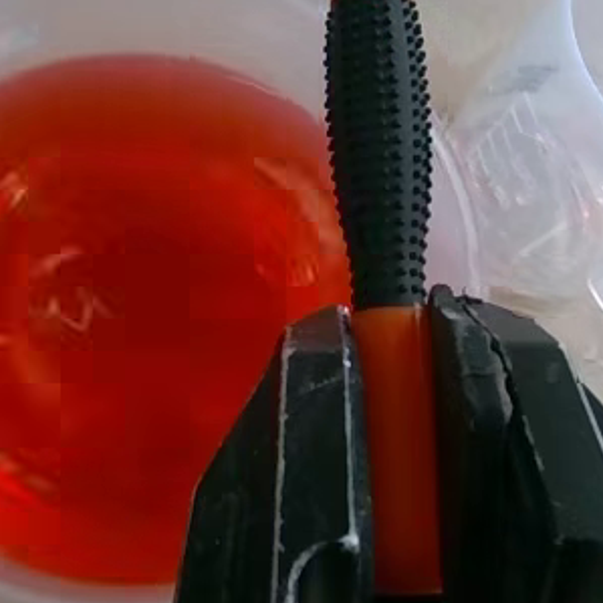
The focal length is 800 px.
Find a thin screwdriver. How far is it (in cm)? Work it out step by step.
Position in the image: (380, 99)
Endpoints: (337, 201), (428, 196)
Size in the image = sqrt((428 - 337)^2 + (201 - 196)^2) = 91 px
Actual size ≈ 1.1 cm
Distance from the camera = focal length * actual size / size in the image = 800 * 1.1 / 91 = 9.7 cm
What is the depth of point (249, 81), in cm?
13.5
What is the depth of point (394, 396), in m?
0.080
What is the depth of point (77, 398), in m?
0.156
